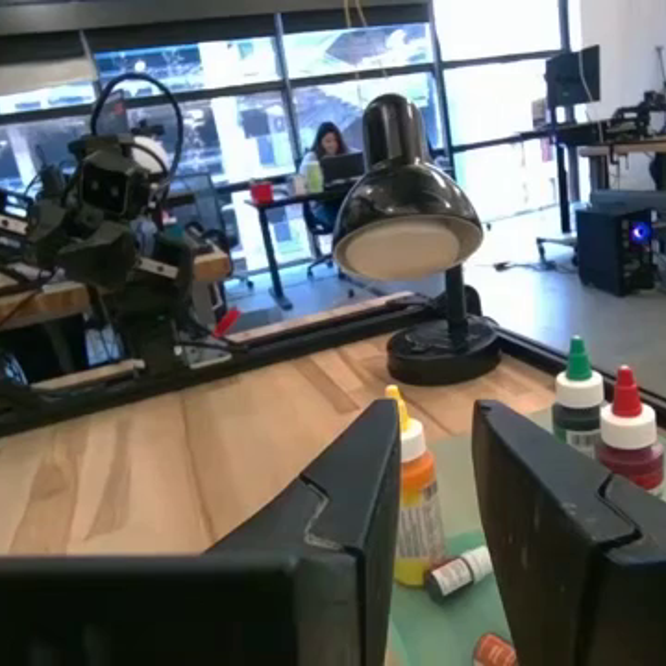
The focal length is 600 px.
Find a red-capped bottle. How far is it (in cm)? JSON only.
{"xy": [628, 446], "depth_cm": 30.6}
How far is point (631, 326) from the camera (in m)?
3.083
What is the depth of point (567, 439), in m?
0.365
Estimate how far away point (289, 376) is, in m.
0.709
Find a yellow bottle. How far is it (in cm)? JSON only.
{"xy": [419, 526], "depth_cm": 34.0}
